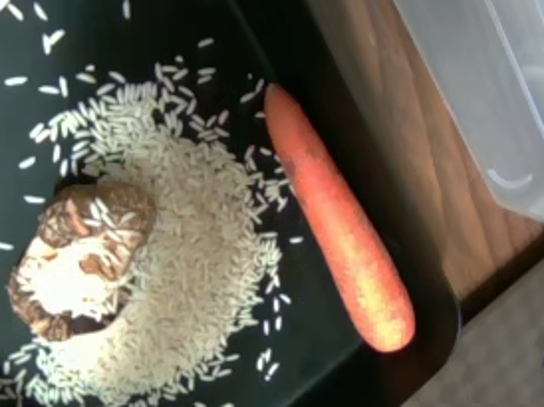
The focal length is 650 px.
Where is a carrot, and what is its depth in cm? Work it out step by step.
Location: (360, 265)
Opposite edges: (270, 86), (400, 347)
Size in the image = √((400 - 270)² + (347 - 86)²) = 292 px
True size ≈ 13.3 cm
Distance = focal length × true size / size in the image = 650 × 13.3 / 292 = 29.6 cm
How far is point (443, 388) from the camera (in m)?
0.364
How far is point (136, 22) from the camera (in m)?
0.237
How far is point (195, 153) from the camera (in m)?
0.261
